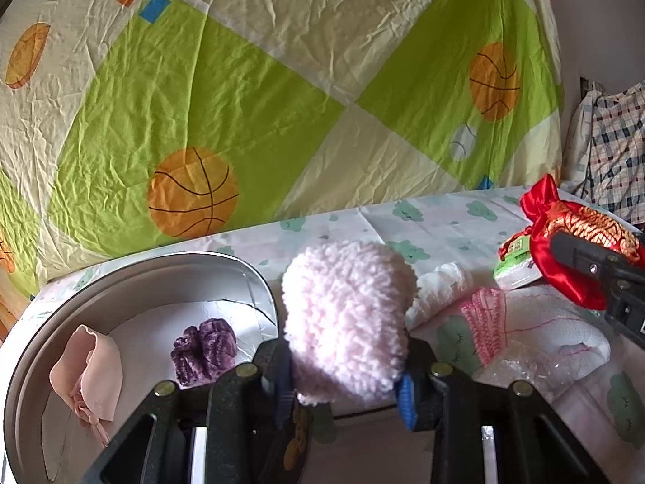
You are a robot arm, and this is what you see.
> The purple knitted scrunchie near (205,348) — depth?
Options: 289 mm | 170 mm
170 mm
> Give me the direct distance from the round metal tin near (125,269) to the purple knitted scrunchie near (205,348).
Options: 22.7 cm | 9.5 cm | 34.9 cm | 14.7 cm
14.7 cm
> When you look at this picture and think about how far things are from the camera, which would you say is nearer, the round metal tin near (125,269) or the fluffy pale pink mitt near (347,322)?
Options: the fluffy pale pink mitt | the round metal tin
the fluffy pale pink mitt
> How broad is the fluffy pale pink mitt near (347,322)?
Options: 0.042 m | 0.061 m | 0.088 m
0.042 m
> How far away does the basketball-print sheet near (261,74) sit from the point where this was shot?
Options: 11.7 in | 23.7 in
11.7 in
